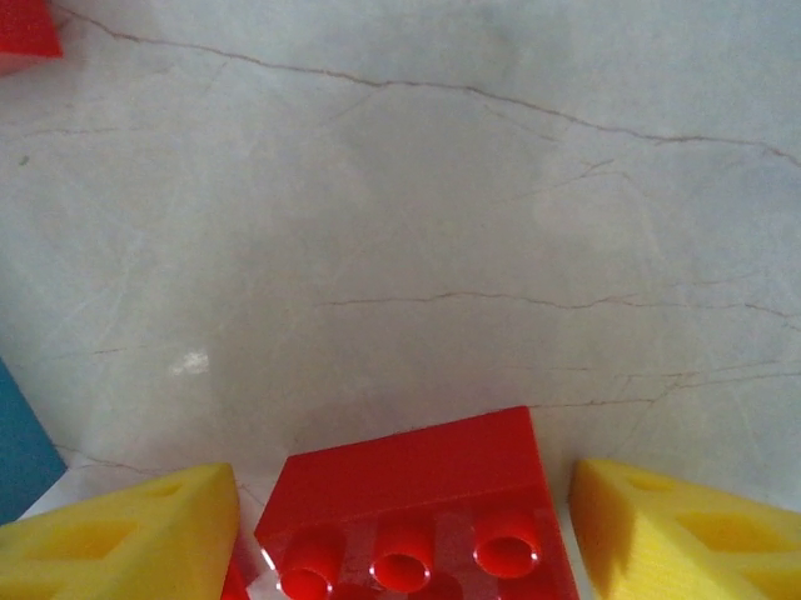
Input: Before grasping the red plastic studded brick near 29,40, does the gripper need to go left?
Output: yes
Input: The gripper tips — how far from the red lego near 434,513? Reply in plain English.
Output: The red lego near 434,513 sits 0.020 m from the gripper's fingertips.
Input: Vertically, in the tool's frame, how far is it from the tool tip's line to the red plastic studded brick near 29,40? Reply in plain English.
Output: In the eye-in-hand camera, the up/down gap between the gripper's aim and the red plastic studded brick near 29,40 is 0.075 m up.
